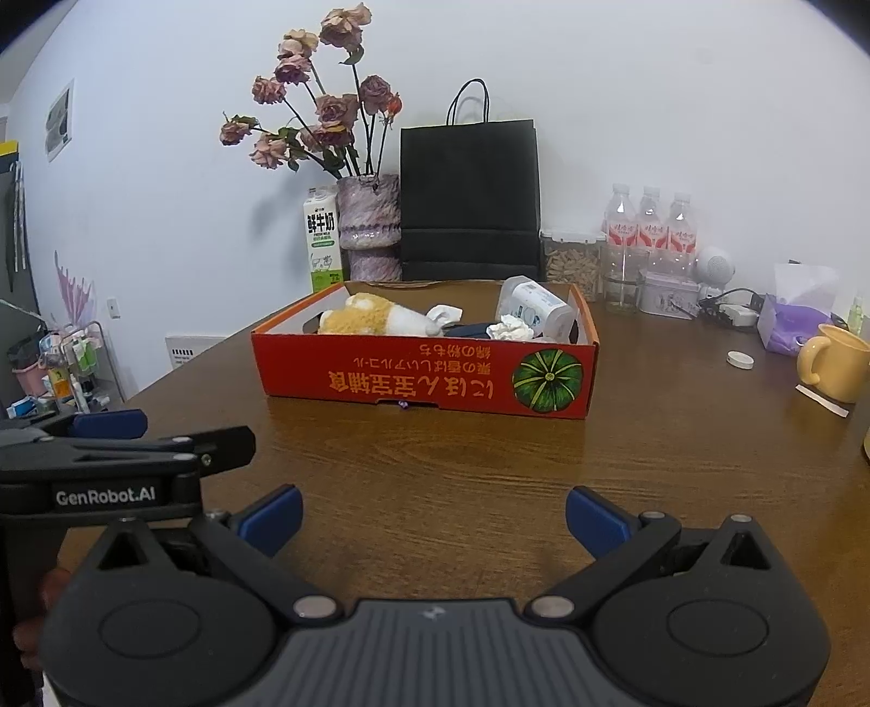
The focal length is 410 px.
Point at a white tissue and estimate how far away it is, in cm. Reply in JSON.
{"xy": [509, 327], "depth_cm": 35.7}
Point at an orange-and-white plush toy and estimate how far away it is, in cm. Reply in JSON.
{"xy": [367, 312], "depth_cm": 42.2}
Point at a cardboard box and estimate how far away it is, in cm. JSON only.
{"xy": [451, 374], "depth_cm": 34.5}
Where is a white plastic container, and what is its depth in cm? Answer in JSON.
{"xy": [666, 295], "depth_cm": 60.0}
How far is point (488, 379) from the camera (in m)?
0.340
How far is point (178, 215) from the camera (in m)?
0.982
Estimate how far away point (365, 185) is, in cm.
68.5
